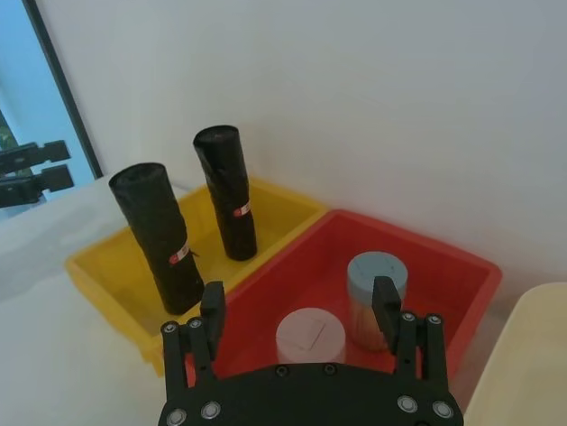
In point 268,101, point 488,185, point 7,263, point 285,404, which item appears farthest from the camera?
point 7,263

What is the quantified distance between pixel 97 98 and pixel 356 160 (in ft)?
1.878

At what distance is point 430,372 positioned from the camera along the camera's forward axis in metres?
0.121

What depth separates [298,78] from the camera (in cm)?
38.5

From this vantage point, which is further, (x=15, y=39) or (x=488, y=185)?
(x=15, y=39)

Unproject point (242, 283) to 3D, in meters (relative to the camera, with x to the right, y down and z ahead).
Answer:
(-0.037, 0.064, 0.322)

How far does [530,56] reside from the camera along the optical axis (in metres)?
0.243

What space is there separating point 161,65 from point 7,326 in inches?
15.37

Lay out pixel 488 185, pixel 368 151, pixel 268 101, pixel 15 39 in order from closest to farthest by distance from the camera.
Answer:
pixel 488 185 < pixel 368 151 < pixel 268 101 < pixel 15 39

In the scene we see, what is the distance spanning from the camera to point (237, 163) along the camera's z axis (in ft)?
1.245

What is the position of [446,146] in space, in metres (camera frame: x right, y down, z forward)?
(0.146, -0.059, 0.315)

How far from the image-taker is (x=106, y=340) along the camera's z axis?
0.370 m

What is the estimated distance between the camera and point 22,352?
0.367 m

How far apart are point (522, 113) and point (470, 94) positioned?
40mm

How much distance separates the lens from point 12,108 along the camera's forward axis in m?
1.177

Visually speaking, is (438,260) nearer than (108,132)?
Yes

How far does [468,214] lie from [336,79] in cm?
18.3

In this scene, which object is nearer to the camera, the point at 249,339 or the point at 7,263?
the point at 249,339

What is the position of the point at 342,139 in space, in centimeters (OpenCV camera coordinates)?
(6.5, -8.0, 38.6)

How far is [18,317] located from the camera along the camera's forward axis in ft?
1.333

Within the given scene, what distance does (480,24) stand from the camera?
0.254 metres

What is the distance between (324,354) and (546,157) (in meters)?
0.221

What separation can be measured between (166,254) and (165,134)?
0.330 meters
